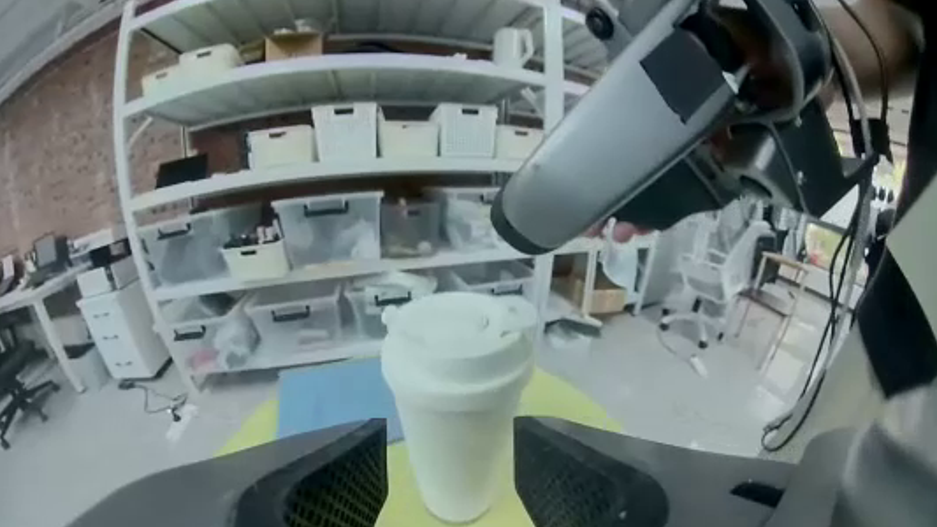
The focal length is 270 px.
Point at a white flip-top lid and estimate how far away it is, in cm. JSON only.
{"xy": [456, 348], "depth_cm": 12.3}
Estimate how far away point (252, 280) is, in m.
0.956
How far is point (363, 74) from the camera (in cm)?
93.0
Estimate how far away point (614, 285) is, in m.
1.702
